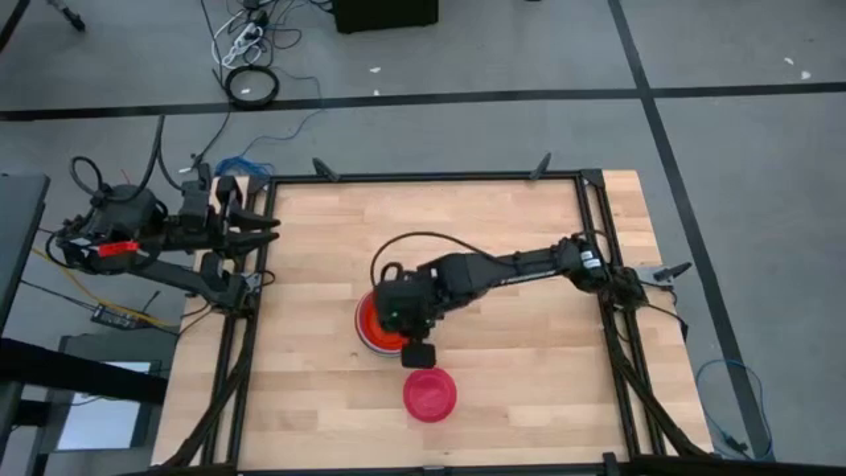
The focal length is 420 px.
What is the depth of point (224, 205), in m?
0.66
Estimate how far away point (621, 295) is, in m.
0.90
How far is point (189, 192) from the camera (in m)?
0.59
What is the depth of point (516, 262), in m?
0.65
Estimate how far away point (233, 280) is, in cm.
91.7
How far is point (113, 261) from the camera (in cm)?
82.0
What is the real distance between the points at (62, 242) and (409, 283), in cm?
61.3
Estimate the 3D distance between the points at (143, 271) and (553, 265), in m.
0.79
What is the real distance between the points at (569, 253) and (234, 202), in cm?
52.9
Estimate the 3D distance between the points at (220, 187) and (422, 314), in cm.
38.6
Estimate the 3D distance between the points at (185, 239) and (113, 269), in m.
0.32
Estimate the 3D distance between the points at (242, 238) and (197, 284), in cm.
34.1
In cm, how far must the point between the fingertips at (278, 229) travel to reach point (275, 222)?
1.2
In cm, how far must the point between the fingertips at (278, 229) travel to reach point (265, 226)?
2.9
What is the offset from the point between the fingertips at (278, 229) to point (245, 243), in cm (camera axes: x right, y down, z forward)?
-4.5, 2.3, -1.8
